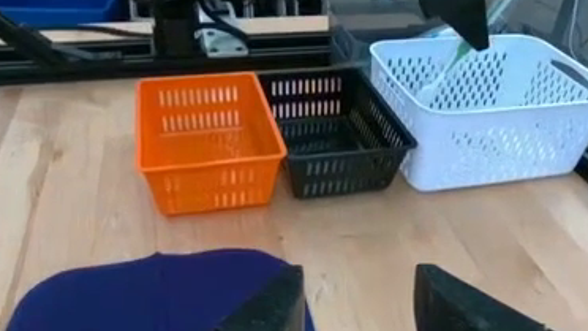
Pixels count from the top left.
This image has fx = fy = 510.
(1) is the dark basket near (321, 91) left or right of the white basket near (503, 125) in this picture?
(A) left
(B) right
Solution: (A)
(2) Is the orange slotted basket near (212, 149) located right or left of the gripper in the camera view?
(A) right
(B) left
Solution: (B)
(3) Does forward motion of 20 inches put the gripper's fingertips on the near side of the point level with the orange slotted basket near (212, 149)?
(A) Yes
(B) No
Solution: (B)
